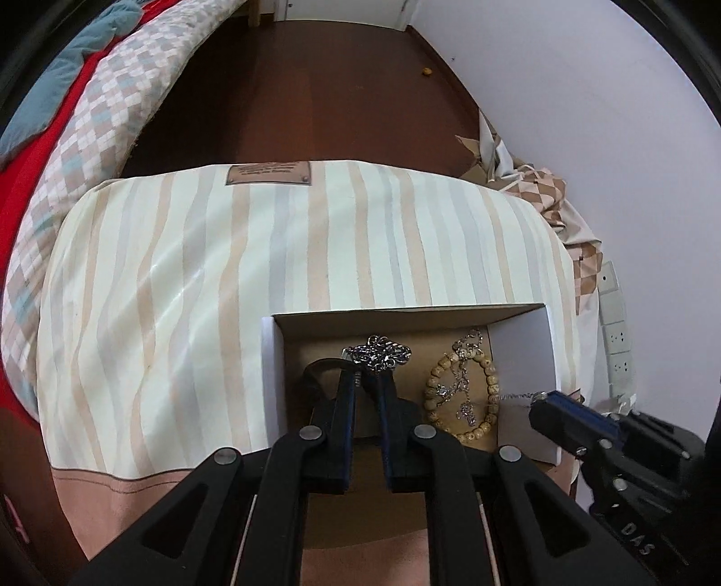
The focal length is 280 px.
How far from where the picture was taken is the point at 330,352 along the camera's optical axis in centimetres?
19.0

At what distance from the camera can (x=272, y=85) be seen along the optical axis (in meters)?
0.829

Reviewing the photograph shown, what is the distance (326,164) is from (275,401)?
0.208 meters

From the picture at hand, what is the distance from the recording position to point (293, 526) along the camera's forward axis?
0.149 ft

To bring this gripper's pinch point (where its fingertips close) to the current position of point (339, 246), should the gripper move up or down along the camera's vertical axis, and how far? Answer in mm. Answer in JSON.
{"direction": "up", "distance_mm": 81}

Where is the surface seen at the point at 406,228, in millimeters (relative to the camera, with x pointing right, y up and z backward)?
(38, 67, -231)

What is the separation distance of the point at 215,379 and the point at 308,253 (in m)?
0.114

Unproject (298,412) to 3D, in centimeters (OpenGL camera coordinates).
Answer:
(-4.3, -7.2, -17.4)

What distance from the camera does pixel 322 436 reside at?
3.10 inches

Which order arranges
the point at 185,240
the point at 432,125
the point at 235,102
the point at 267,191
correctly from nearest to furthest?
the point at 185,240
the point at 267,191
the point at 235,102
the point at 432,125

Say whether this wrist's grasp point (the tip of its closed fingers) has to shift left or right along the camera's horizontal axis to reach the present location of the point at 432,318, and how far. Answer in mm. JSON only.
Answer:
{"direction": "right", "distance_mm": 42}

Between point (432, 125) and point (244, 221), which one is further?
point (432, 125)

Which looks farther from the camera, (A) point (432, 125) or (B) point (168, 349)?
(A) point (432, 125)

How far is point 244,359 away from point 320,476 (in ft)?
0.422

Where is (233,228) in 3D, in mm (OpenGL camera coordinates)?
(-101, 60, -193)

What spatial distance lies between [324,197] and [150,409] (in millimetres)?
212

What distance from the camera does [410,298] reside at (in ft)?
0.717

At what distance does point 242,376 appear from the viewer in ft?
0.564

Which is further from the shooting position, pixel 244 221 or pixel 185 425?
pixel 244 221

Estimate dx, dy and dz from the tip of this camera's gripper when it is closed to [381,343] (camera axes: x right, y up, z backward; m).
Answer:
(0.014, 0.008, -0.064)

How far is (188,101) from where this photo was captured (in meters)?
0.723

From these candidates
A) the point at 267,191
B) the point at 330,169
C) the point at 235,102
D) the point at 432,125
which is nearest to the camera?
the point at 267,191

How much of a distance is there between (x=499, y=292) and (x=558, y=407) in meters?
0.147

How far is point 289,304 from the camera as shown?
19.0 centimetres

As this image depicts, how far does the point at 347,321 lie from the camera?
149 millimetres

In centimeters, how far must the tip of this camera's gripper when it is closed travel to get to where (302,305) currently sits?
8.4

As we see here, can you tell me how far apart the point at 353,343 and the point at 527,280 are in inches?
7.61
